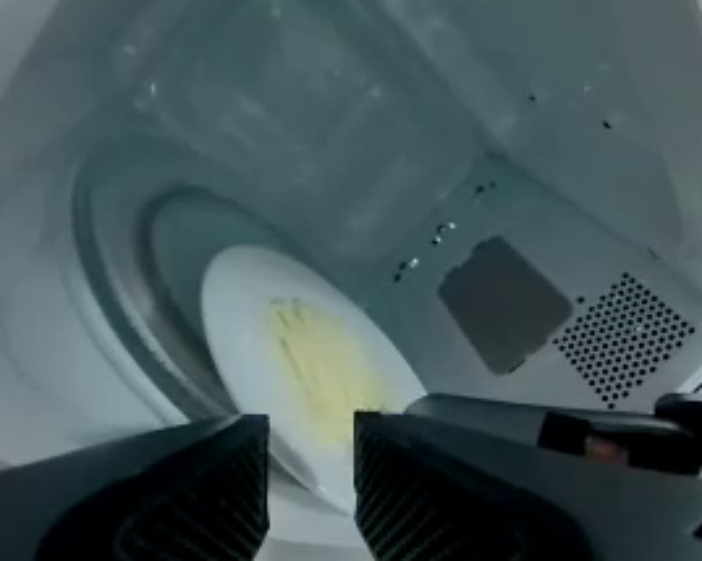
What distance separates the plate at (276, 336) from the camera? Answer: 17.0 cm
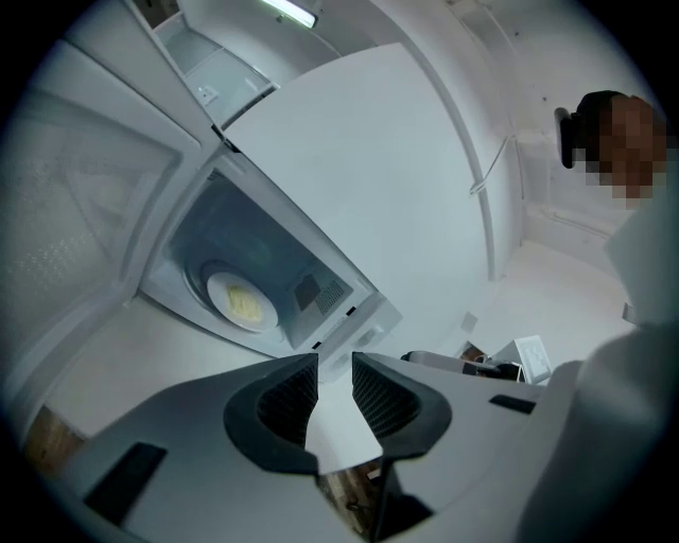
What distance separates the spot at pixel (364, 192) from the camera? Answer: 64.0 cm
